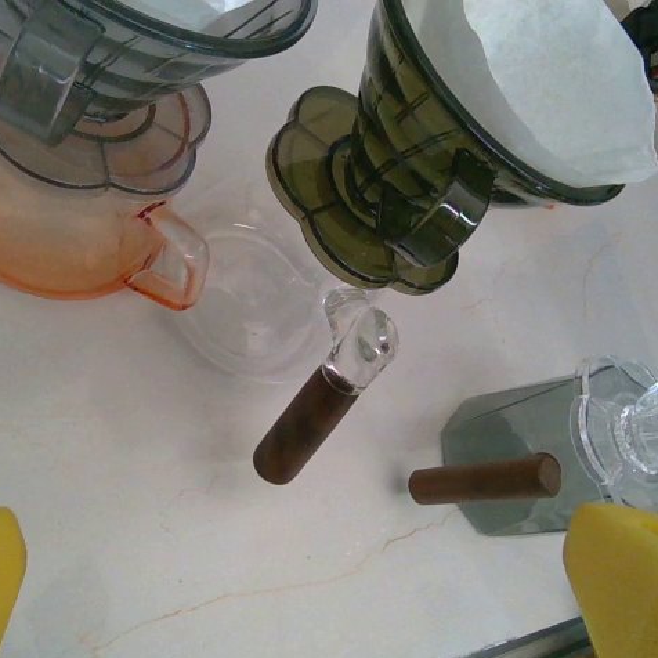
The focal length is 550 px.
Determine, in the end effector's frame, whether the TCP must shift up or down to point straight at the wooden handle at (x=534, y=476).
down

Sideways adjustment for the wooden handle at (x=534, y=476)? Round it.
right: 11 cm

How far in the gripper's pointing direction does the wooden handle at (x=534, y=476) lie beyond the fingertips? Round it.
12 cm

